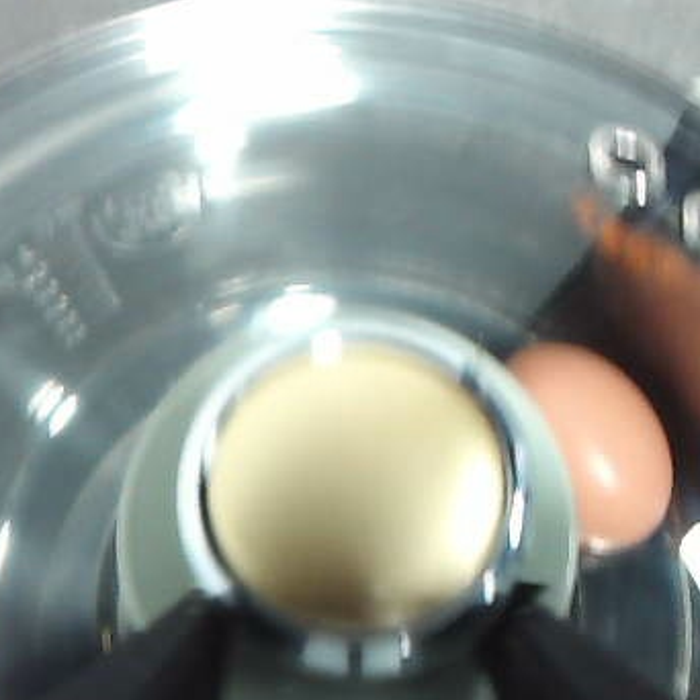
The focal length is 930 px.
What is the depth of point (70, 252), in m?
0.212
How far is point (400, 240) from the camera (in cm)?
23.1
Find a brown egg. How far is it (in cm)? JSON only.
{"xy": [594, 449], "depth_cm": 22.3}
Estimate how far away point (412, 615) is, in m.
0.105
